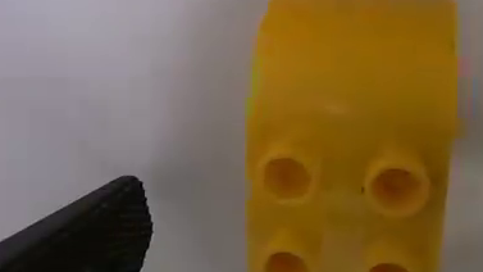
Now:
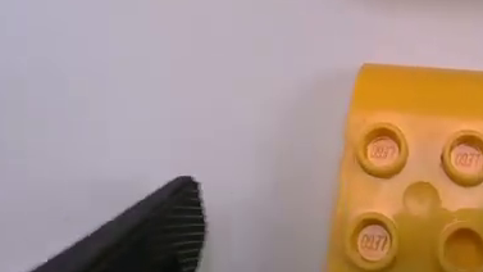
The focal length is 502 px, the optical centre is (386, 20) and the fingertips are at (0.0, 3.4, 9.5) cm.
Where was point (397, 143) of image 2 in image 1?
[306, 164]
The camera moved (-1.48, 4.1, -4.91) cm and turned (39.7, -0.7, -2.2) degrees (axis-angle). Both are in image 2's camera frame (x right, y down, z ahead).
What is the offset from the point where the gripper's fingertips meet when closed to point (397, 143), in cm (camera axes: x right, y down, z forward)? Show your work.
In image 1: (306, 164)
Lens distortion: small
With the camera's turn undone = (306, 164) rotated by (-39.7, 0.7, 2.2) degrees = (240, 747)
Parallax in y = 747 - 143 = 604 px
Pixels from centre = 747 - 20 = 727 px
Depth = (focal length * move down - pixels from centre * move ahead) / parallax = (502 * 4.1 - 727 * (-4.91)) / 604 = (2058.2 - (-3569.57)) / 604 = 5627.77 / 604 = 9.3 cm
Right of the camera = (x - centre x) * depth / focal length = (397 - 386) * 9.3 / 502 = 0.2 cm
Down from the camera = (y - centre y) * depth / focal length = (143 - 20) * 9.3 / 502 = 2.3 cm
Offset = (right, down, depth) - fingertips = (0.2, 2.3, 9.3) - (0.0, 3.4, 9.5) = (0.2, -1.1, -0.2) cm
Would closing now pinch that exact spot? maybe
